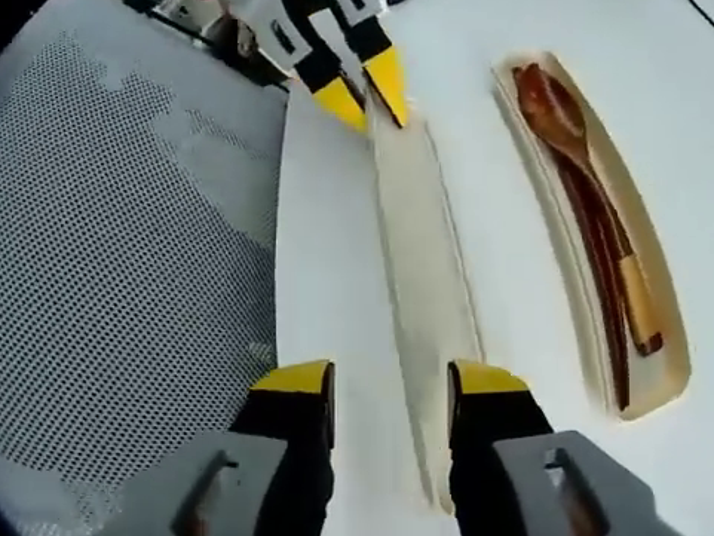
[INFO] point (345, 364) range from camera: 17cm
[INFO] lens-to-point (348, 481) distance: 15cm
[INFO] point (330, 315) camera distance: 19cm
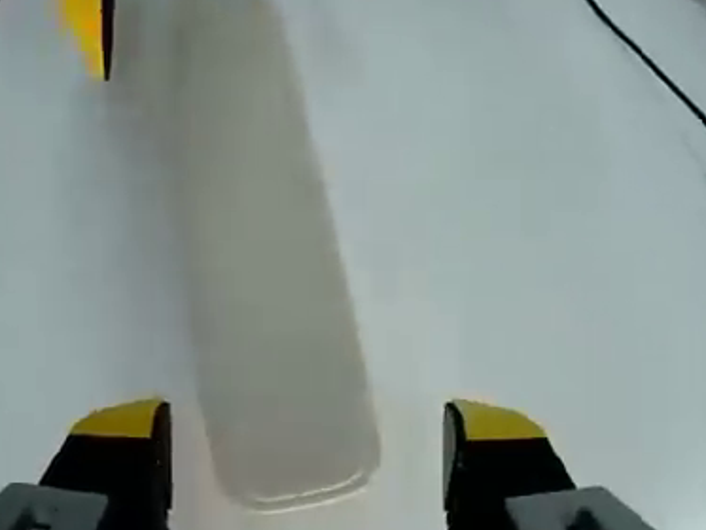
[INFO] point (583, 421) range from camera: 17cm
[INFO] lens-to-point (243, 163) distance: 17cm
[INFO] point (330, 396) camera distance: 15cm
